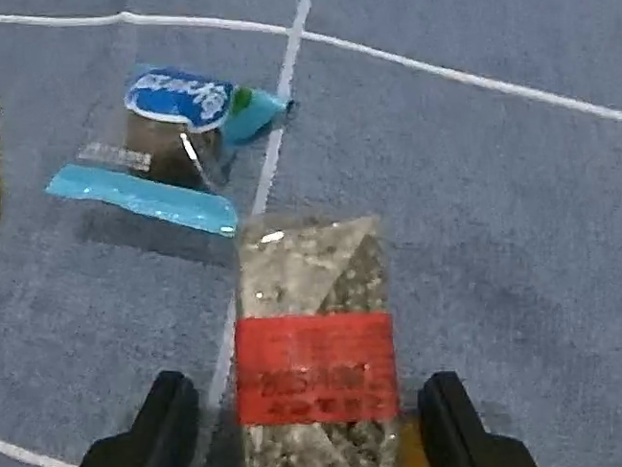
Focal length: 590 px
Can u tell how long the red label at (303,369) is
[centimeters]

2.7cm

Do you know how wide the red label at (303,369) is? [centimeters]

1.8cm

Distance of the red label at (303,369) from the lens? [centimeters]

9.6cm

